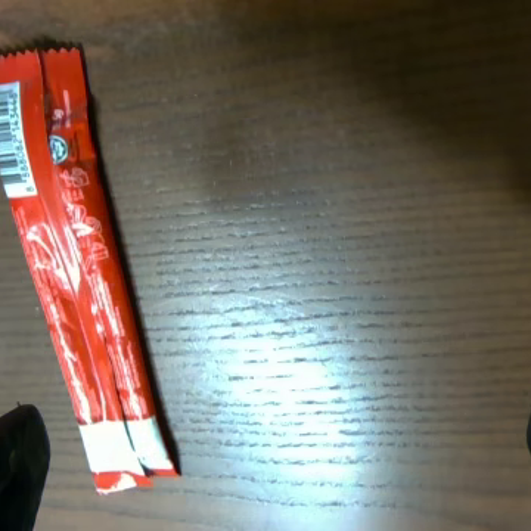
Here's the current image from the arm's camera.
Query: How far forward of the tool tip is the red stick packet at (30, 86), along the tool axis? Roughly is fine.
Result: about 3 inches
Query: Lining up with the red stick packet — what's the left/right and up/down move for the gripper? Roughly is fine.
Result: 3 inches to the left / 2 inches up
